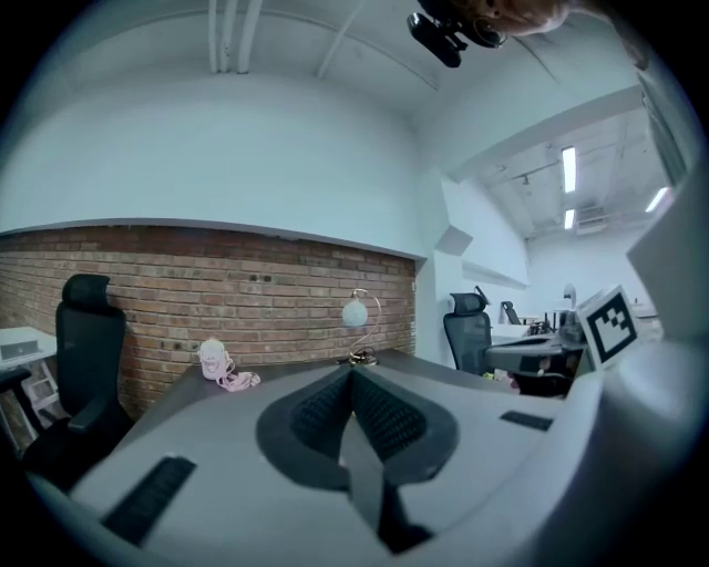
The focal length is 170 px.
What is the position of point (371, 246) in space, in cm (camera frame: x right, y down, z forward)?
(10.2, -22.0, 96.9)

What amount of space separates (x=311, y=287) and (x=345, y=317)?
0.826 feet

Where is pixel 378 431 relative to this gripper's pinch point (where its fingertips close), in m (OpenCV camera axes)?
(0.005, 0.028, -0.036)

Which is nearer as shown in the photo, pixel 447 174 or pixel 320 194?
pixel 320 194

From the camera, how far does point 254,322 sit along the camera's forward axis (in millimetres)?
738

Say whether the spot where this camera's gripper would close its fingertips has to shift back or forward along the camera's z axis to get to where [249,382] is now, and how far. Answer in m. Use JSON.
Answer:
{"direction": "forward", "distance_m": 0.409}

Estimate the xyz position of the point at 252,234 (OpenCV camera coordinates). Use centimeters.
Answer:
(-52.7, -25.5, 76.7)

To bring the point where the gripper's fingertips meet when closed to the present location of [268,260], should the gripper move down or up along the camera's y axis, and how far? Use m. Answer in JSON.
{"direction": "up", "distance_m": 0.170}

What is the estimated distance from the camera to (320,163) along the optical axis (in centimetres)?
83.8

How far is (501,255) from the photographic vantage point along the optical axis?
2.218 metres

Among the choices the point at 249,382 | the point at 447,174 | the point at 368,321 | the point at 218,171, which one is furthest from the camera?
the point at 447,174

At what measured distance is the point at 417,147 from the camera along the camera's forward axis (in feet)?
4.467

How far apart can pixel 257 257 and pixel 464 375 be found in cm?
113.7

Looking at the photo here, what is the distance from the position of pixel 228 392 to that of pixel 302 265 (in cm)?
67.5

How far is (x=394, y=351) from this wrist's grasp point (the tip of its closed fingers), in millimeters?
1050

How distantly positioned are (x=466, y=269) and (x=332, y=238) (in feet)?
5.405

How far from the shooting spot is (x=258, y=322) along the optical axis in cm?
74.9

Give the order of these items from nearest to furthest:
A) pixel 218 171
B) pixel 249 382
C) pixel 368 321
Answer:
pixel 249 382 < pixel 218 171 < pixel 368 321

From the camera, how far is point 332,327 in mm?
935

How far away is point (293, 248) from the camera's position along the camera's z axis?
0.867 m

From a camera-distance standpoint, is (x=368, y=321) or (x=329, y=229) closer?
(x=329, y=229)

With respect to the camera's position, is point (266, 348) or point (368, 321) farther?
point (368, 321)

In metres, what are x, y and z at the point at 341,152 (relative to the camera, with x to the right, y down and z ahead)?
(-0.081, -0.850, 0.916)

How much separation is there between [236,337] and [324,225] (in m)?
0.704

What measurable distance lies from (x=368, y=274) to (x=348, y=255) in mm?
182

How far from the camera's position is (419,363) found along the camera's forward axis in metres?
0.816

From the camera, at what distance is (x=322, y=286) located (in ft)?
3.057
